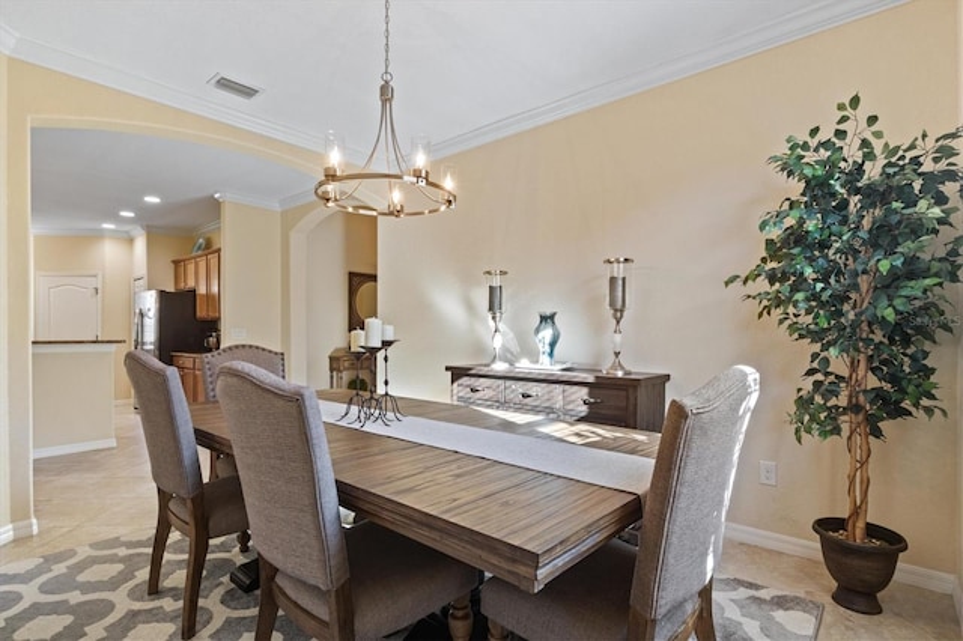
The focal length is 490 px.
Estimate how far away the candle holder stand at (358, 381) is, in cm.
224.6
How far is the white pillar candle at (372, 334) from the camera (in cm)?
198.9
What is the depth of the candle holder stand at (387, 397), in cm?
236.4
